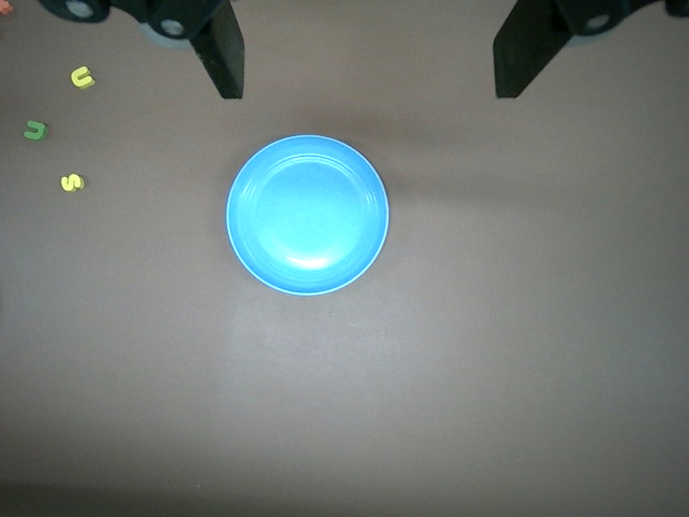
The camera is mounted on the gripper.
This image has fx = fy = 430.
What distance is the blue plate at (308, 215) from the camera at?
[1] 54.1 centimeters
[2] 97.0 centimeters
1
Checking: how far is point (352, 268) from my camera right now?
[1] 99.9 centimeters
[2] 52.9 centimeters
2
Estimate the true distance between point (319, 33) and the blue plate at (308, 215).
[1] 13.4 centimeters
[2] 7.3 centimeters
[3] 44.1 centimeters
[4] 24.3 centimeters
4
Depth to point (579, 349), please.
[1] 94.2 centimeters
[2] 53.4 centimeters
2
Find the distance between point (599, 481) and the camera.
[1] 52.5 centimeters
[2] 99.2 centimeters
1
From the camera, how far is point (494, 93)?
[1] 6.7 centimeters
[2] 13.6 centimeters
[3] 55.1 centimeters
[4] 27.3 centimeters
3
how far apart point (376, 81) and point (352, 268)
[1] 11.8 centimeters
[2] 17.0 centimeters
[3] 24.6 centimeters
3
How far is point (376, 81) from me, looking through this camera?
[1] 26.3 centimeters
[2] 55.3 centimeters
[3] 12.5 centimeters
2
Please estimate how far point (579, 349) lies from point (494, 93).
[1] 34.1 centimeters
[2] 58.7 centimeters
1
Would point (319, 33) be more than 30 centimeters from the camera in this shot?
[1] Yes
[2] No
1
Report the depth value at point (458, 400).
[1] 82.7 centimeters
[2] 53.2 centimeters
2
